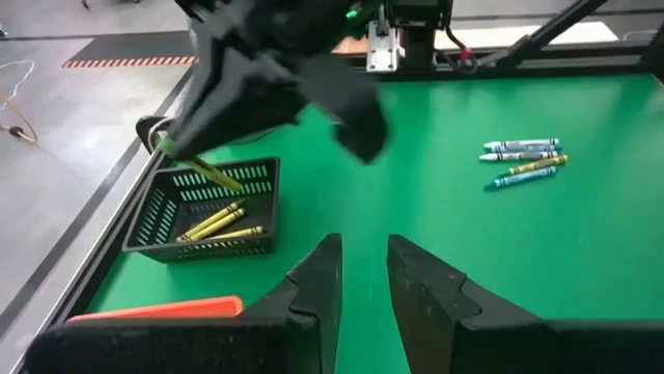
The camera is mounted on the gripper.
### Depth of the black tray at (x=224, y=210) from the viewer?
about 0.404 m

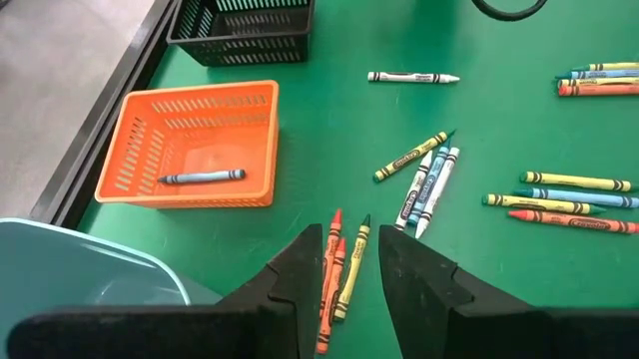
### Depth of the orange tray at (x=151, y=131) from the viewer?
about 0.331 m

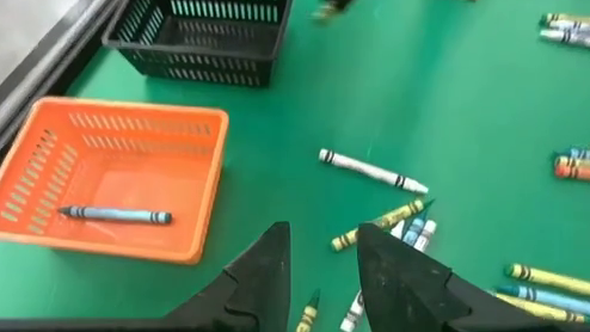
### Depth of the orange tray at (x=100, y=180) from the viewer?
about 0.324 m

